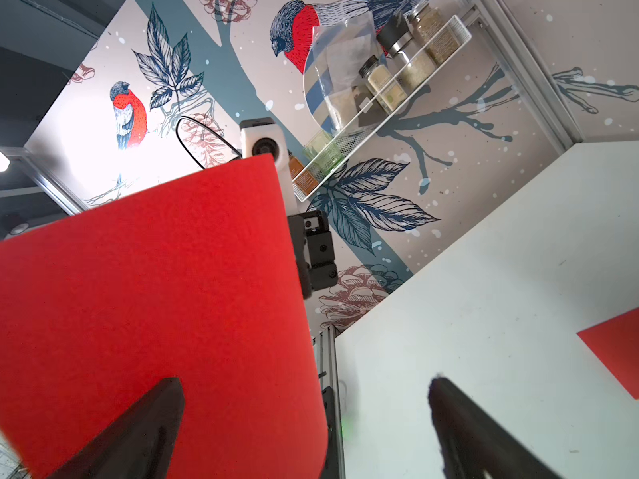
Q1. How far ahead along the tool axis is the red sheet seen at <153, 288> from the TCP?
A1. Looking down the gripper's axis, the fingertips are behind the red sheet seen at <153, 288> by 9 millimetres.

Q2. Are the gripper and the red sheet seen at <153, 288> aligned to within 32 millimetres? Yes or no?
A2. No

